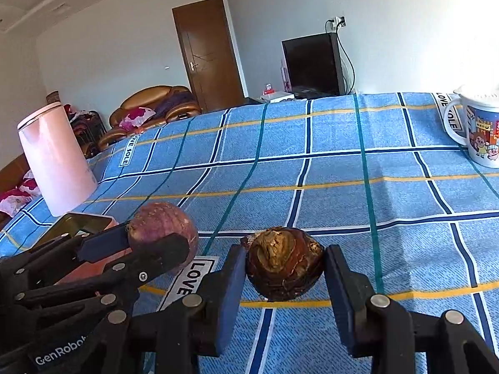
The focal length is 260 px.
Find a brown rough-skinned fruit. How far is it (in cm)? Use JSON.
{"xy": [283, 263], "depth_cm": 11.0}
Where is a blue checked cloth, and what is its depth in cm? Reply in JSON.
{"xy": [364, 169], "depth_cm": 30.5}
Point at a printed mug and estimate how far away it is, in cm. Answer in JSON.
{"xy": [489, 126], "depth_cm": 22.8}
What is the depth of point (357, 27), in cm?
132.2
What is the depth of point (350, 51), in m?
1.496
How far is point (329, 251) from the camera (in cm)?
11.1
